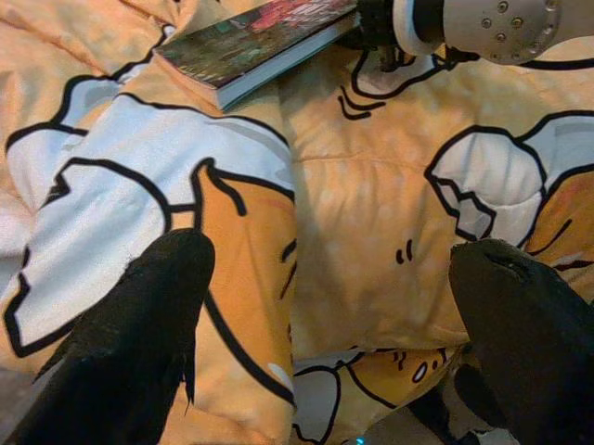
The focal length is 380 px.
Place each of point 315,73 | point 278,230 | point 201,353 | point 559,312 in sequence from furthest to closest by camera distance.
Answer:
point 315,73
point 278,230
point 201,353
point 559,312

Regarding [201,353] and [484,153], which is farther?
[484,153]

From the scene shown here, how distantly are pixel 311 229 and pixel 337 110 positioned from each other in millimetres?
108

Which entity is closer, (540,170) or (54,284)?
(54,284)

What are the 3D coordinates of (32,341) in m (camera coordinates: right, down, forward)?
(-0.149, 0.065, 0.208)

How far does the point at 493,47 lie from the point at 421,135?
3.61 inches

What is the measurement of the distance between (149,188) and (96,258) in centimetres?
5.2

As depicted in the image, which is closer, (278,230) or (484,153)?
(278,230)

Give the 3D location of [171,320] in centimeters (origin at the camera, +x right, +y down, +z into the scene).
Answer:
(-2.5, 1.9, 7.3)

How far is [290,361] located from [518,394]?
161 mm

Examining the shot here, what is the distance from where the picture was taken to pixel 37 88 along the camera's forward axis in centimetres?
28.1

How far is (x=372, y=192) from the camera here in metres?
0.292

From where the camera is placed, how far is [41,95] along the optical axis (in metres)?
0.279

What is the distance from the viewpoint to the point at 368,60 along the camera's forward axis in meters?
0.342

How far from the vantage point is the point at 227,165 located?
250 mm

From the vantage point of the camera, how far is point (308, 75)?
33.6 centimetres

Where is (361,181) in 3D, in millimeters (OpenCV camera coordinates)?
(47, -33, 293)

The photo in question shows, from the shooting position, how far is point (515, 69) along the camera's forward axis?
0.329 meters

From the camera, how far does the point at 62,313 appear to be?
21.1cm

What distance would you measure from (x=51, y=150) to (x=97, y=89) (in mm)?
80

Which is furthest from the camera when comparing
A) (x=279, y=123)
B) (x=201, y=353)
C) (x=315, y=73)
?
(x=315, y=73)

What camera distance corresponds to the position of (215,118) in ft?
0.892

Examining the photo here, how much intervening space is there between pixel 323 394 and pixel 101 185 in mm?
371
